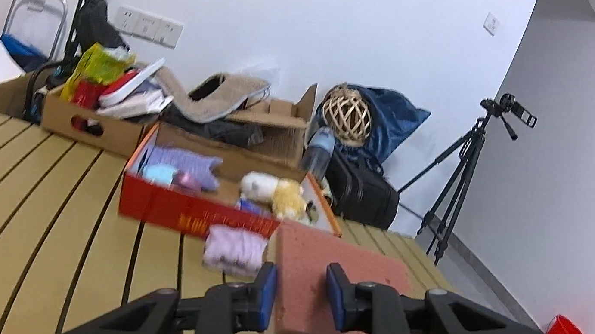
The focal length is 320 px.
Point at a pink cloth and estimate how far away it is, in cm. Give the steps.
Location: (232, 250)
Edges: (228, 273), (240, 228)
Apparent size = √((240 - 228)² + (273 - 228)²) = 47 px
Physical size ≈ 6.2 cm
Depth = focal length × physical size / apparent size = 320 × 6.2 / 47 = 42.2 cm
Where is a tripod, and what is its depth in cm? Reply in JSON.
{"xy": [471, 143], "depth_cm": 110.1}
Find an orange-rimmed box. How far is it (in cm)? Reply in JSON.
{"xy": [148, 201], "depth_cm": 38.8}
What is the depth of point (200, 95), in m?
0.884
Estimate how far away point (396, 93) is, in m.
1.089
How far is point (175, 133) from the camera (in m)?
0.571
